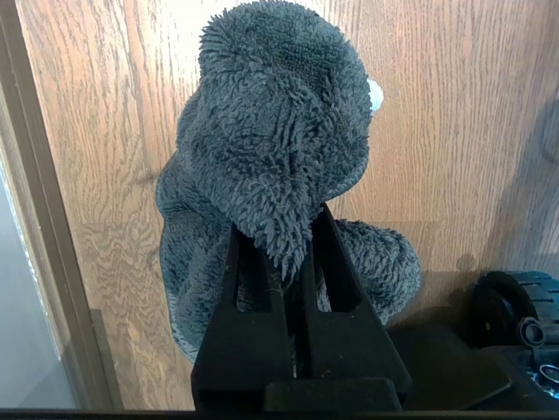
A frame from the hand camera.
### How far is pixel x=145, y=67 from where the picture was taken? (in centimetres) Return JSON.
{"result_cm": 43.9}

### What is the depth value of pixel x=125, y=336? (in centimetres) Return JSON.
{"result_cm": 61.5}

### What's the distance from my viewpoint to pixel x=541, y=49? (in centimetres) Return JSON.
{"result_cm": 45.9}

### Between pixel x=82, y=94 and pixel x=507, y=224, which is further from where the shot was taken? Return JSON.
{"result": "pixel x=507, y=224"}

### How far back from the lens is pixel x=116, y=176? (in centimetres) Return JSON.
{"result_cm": 49.4}

